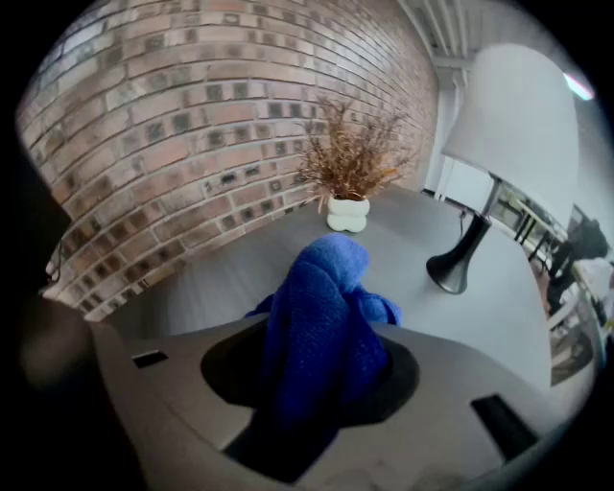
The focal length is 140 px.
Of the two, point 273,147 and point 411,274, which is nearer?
point 411,274

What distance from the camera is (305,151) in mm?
482

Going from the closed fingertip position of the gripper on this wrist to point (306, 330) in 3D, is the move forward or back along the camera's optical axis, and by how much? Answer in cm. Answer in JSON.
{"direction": "back", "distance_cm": 3.7}

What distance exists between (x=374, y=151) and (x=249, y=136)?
0.347 m

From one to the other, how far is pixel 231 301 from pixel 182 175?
0.337 metres

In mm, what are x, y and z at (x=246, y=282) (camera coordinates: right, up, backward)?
(-112, -71, -244)

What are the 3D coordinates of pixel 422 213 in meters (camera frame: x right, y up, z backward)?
(0.384, 0.101, -0.405)

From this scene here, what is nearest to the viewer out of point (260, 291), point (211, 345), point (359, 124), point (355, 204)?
point (211, 345)

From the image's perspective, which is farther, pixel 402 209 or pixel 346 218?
pixel 402 209

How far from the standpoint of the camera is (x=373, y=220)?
0.380m

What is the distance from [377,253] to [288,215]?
0.267 m

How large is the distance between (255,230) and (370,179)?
0.971ft

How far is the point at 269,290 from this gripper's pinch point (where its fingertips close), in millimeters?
140

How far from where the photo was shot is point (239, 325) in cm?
7.9

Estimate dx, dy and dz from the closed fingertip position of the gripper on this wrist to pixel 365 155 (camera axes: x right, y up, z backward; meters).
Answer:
(0.100, 0.196, -0.099)

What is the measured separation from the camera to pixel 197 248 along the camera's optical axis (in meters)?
0.390

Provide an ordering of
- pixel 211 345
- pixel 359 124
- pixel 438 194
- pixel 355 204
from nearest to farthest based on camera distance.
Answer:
1. pixel 211 345
2. pixel 355 204
3. pixel 359 124
4. pixel 438 194

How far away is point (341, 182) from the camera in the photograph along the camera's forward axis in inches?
10.43

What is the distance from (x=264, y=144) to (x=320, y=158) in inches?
9.60

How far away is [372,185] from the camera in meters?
0.253

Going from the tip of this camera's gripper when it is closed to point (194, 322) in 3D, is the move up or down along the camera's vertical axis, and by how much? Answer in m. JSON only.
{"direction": "down", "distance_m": 0.076}

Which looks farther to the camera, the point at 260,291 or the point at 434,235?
the point at 434,235

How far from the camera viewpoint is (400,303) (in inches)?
7.67

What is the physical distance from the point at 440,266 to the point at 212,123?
604mm

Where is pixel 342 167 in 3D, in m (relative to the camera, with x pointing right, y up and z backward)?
(0.064, 0.138, -0.241)

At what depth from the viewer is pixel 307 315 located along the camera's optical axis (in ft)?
0.243

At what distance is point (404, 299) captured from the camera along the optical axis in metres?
0.199
